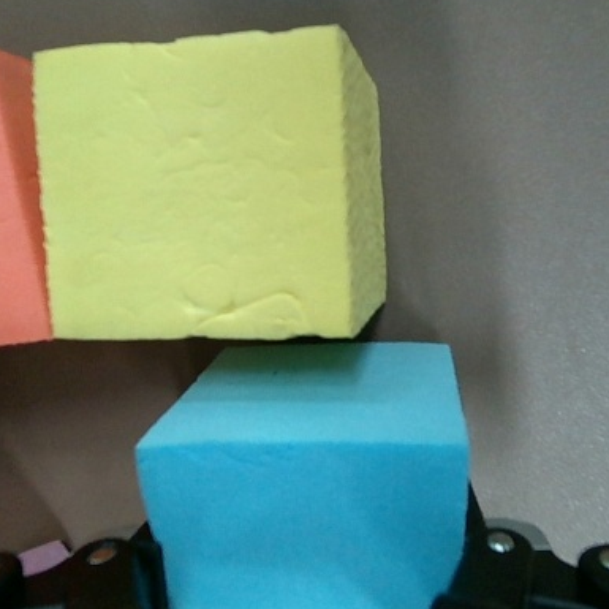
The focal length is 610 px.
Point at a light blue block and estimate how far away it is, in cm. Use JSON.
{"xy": [304, 475], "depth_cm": 10.5}
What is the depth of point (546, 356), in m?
0.170
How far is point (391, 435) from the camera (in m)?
0.105
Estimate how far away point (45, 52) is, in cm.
12.1
